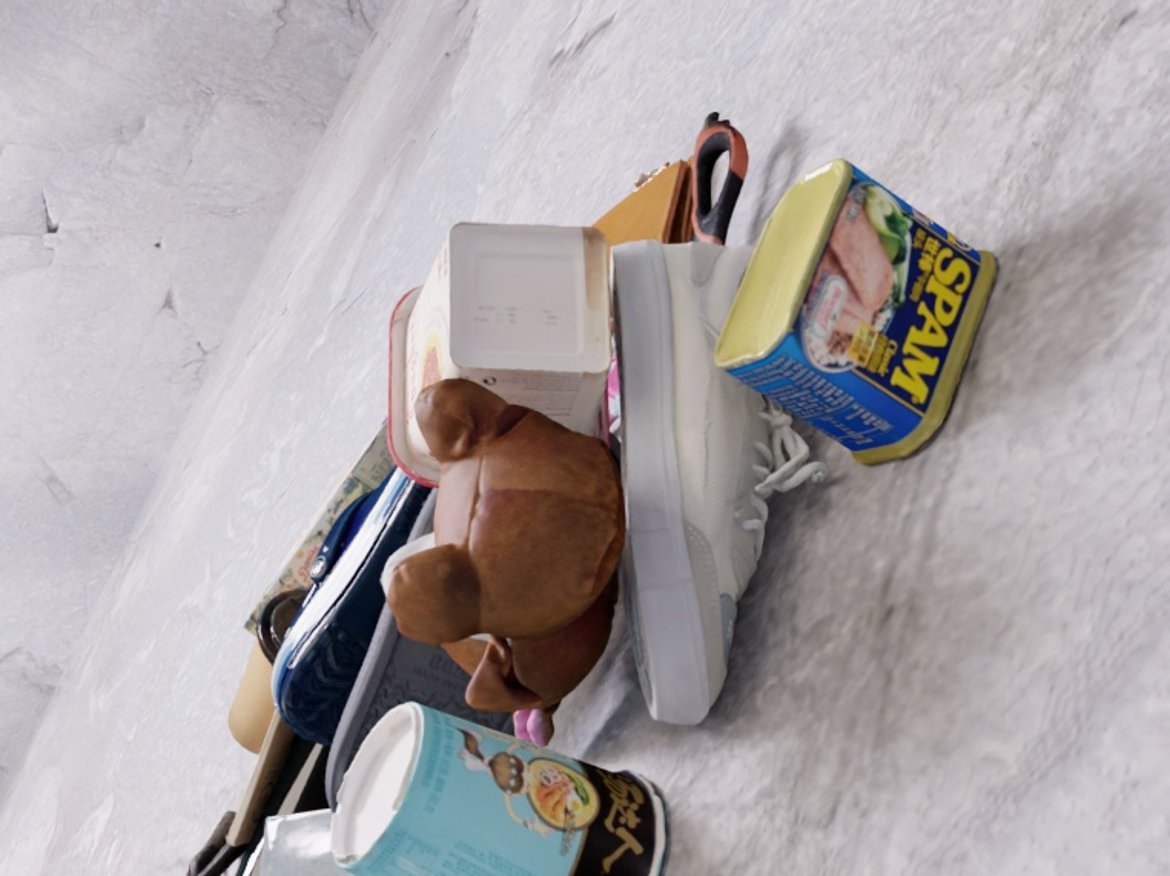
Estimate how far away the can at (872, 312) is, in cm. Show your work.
Opposite edges: (752, 252), (959, 385)
Real size parallel to the image plane ≈ 10.4 cm
Size in the image = sqrt((959 - 752)^2 + (385 - 252)^2) = 246 px
Focal length ≈ 1410 px
Depth = focal length * real size / size in the image = 1410 * 10.4 / 246 = 59.6 cm
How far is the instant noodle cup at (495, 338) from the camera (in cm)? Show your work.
Opposite edges: (437, 255), (437, 482)
Real size parallel to the image plane ≈ 11.3 cm
Size in the image = 482 - 255 = 227 px
Depth = focal length * real size / size in the image = 1410 * 11.3 / 227 = 70.2 cm
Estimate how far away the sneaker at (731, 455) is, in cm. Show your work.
Opposite edges: (689, 241), (704, 717)
Real size parallel to the image plane ≈ 22.2 cm
Size in the image = sqrt((704 - 689)^2 + (717 - 241)^2) = 476 px
Depth = focal length * real size / size in the image = 1410 * 22.2 / 476 = 65.8 cm
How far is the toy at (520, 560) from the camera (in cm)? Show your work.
Opposite edges: (532, 409), (481, 711)
Real size parallel to the image plane ≈ 14.3 cm
Size in the image = sqrt((532 - 481)^2 + (711 - 409)^2) = 306 px
Depth = focal length * real size / size in the image = 1410 * 14.3 / 306 = 65.9 cm
